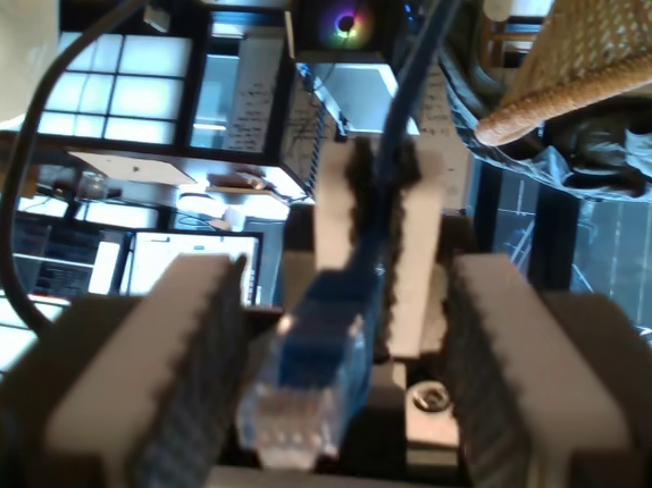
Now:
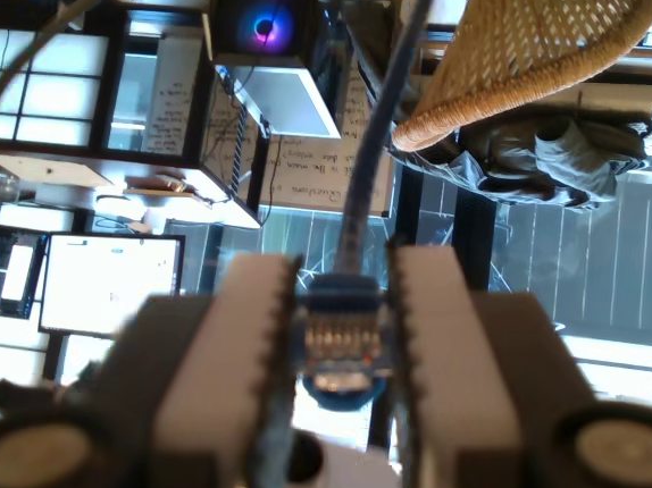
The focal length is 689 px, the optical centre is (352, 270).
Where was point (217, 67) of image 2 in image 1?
[298, 65]
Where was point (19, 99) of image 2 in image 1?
[107, 100]
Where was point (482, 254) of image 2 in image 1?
[563, 254]
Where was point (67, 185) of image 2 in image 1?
[152, 183]
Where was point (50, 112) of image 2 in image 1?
[136, 113]
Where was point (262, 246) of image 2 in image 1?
hidden
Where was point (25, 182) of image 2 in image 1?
[113, 180]
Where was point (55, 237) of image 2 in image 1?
[139, 234]
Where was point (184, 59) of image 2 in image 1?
[265, 59]
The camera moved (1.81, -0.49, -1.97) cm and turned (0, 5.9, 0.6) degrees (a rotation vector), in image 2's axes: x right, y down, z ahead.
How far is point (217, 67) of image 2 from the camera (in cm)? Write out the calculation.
In image 1: (298, 65)
Lens distortion: small
With the camera's turn undone = (298, 65) rotated by (0, -5.9, -0.6) degrees = (224, 63)
Shift in x = 224 − 217 = 7 px, too small to triangulate
Depth ≈ 164.9 cm
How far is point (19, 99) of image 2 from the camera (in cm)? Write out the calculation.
In image 1: (107, 100)
Lens distortion: small
With the camera's turn undone = (107, 100) rotated by (0, -5.9, -0.6) degrees = (22, 96)
Shift in x = 22 − 19 = 3 px, too small to triangulate
Depth ≈ 242.0 cm
